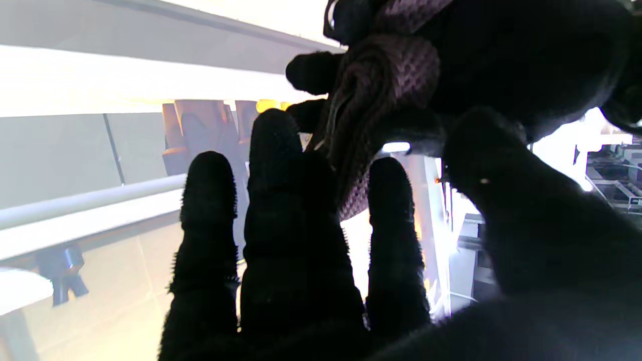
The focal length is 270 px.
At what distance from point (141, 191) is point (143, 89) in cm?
13.1

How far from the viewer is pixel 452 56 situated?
146mm

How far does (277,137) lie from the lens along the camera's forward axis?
86mm

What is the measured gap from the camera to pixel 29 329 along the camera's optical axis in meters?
0.255

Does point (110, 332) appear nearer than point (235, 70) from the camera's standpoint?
Yes

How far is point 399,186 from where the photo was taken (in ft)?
0.406

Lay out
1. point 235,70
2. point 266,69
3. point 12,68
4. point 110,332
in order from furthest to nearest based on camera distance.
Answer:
point 266,69 → point 235,70 → point 110,332 → point 12,68

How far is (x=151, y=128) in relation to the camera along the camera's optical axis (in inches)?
13.88

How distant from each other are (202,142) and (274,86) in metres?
0.187

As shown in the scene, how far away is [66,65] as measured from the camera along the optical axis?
0.294m

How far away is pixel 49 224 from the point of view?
0.273 meters

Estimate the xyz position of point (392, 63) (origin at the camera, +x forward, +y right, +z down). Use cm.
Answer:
(12.1, 3.2, -5.2)

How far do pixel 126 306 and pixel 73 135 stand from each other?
20.1cm

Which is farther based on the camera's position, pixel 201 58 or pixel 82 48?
pixel 201 58

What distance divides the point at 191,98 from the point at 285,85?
19.7 centimetres

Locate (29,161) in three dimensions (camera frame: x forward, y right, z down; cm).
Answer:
(26.6, -28.9, -1.9)

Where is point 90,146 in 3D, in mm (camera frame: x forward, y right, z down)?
(303, -258, -38)

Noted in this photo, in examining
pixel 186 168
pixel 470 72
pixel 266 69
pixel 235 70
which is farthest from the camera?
pixel 266 69

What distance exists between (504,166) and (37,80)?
40.8 cm

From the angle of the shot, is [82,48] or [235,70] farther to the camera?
[235,70]

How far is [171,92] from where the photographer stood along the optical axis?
37.5 cm

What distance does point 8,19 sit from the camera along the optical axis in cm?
26.3
